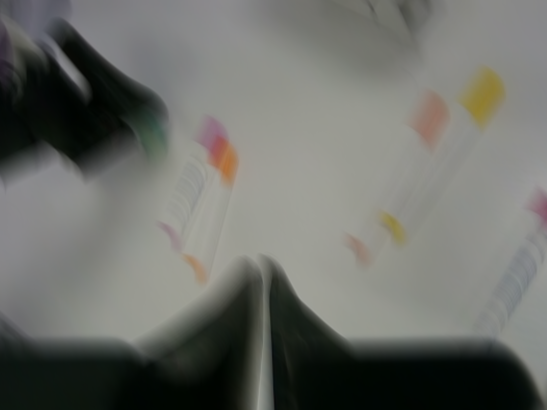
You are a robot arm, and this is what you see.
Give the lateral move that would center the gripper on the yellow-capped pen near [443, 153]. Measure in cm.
11.7 right
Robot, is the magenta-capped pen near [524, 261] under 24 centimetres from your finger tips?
yep
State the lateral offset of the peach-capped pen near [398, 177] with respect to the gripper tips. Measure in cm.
9.1 right
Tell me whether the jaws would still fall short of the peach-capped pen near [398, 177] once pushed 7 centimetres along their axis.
yep
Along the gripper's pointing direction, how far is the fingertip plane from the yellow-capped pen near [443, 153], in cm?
12.8
